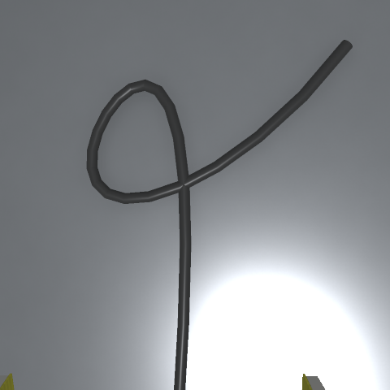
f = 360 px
In the actual world, the spot at (289, 137) is how far from the spot at (84, 71)?
A) 5.2 in
B) 10.2 in
C) 20.0 in
D) 2.6 in
Answer: A
In the actual world, the spot at (291, 187) is how far from the spot at (229, 364)?
A) 4.3 in
B) 15.6 in
C) 8.2 in
Answer: A
In the actual world, the spot at (338, 256) is how far from the spot at (292, 292)?
A) 2.4 in
B) 1.3 in
C) 0.7 in
Answer: B
What's the distance to the spot at (291, 187) from the camera position?
A) 12.6 in
B) 8.2 in
Answer: B
Range to the spot at (292, 292)?
A) 1.2 in
B) 4.3 in
C) 8.2 in
D) 2.3 in
Answer: C
Estimate depth: the spot at (229, 364).
A) 8.3 in
B) 2.5 in
C) 4.5 in
Answer: A
Estimate depth: the spot at (324, 348).
A) 2.1 in
B) 8.1 in
C) 4.1 in
D) 1.1 in
Answer: B
